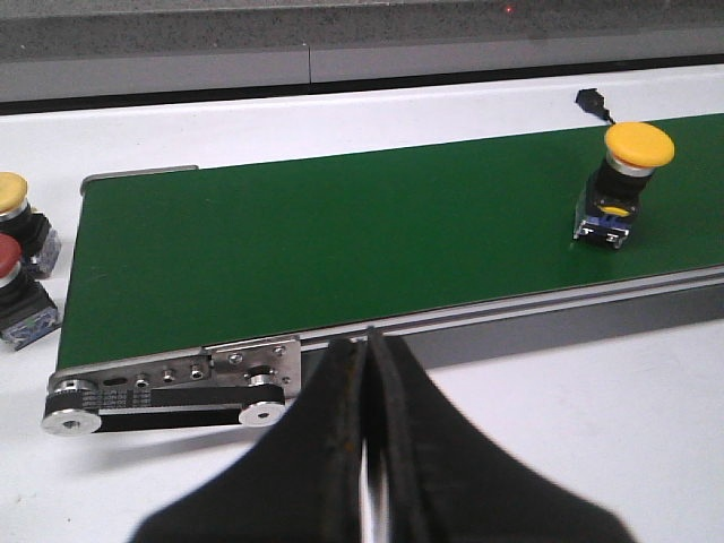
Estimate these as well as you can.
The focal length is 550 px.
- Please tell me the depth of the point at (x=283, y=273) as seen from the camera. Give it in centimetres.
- about 34.2 centimetres
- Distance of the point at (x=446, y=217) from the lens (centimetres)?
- about 37.8 centimetres
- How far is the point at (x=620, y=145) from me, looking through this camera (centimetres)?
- about 32.5 centimetres
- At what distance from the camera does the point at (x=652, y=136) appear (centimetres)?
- about 32.9 centimetres
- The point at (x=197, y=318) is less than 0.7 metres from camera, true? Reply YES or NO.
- YES
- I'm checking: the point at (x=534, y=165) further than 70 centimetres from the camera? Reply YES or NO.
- NO
